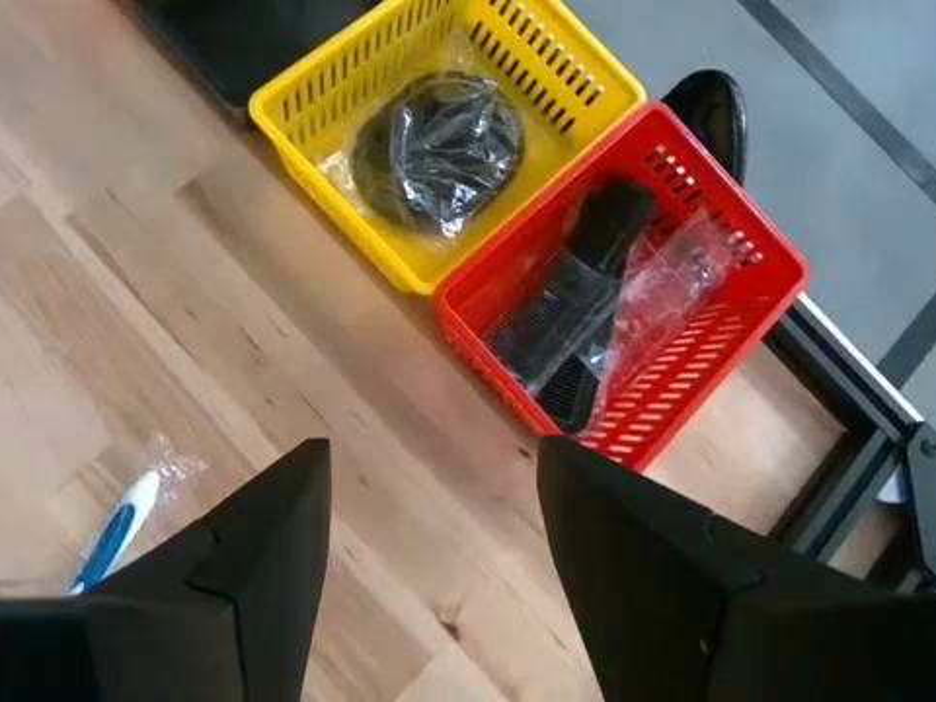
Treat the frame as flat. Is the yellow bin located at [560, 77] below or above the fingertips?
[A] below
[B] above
B
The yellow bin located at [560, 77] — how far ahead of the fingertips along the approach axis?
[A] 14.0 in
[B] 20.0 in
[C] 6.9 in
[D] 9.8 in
D
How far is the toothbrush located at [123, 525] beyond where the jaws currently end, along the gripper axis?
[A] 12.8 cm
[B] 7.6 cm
A
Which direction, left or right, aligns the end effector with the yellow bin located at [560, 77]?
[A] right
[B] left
A
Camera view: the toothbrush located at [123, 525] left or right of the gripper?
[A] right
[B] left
B
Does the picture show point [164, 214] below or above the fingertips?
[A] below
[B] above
B
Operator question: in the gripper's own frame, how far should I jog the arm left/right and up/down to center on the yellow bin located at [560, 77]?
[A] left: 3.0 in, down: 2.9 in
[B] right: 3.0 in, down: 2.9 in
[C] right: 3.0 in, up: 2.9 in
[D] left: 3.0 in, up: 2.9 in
C
